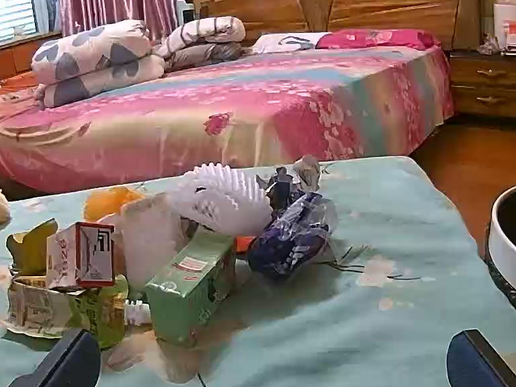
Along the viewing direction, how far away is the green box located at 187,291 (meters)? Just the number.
0.253
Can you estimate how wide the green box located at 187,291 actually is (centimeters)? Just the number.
4.4
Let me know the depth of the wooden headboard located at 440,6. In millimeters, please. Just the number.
2096
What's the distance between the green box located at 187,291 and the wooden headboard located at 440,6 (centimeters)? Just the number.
246.3
